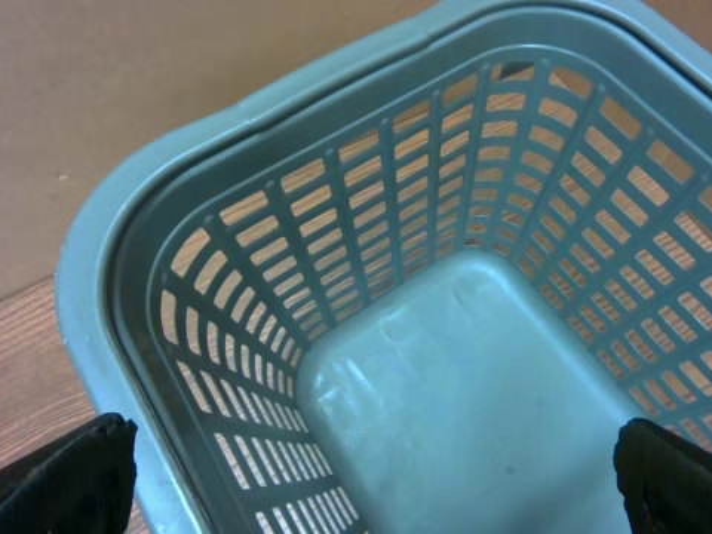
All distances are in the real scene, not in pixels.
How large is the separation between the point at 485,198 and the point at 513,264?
0.275 feet

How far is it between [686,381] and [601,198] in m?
0.14

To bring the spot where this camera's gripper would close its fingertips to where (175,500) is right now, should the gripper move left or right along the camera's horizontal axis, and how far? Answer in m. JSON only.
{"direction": "left", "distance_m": 0.066}

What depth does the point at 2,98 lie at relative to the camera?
34.4 centimetres

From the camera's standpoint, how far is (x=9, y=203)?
1.373 ft

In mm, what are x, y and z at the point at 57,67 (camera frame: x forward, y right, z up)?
(340, -204, 137)

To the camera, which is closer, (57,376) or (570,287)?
(570,287)

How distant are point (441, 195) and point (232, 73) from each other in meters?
0.20

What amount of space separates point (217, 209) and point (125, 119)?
0.22 meters

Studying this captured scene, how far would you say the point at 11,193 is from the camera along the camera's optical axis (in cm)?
41.1

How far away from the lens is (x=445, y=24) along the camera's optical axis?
8.92 inches

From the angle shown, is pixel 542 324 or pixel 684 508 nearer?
pixel 684 508

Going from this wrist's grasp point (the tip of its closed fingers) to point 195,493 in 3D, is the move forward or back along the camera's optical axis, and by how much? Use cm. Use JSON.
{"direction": "forward", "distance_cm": 7.4}

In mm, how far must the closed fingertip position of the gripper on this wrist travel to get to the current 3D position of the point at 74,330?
142

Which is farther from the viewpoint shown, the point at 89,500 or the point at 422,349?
the point at 422,349

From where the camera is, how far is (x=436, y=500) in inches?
15.13

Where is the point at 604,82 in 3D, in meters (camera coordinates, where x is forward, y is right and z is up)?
(0.244, 0.131, 0.097)

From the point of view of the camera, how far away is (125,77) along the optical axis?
367 mm

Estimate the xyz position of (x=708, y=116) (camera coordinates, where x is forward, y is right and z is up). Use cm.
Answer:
(20.8, 16.2, 6.9)

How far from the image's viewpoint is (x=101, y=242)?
0.20 m

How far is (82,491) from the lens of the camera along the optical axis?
82 mm

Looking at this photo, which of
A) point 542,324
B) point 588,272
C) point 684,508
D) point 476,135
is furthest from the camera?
point 542,324

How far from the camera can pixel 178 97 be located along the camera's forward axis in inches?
15.71

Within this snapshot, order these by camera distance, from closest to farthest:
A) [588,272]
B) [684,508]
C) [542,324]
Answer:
[684,508] → [588,272] → [542,324]

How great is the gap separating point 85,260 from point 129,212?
0.97 inches

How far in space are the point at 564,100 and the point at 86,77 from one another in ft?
1.07

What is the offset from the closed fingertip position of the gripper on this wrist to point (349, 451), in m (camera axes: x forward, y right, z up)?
(0.310, -0.011, -0.120)
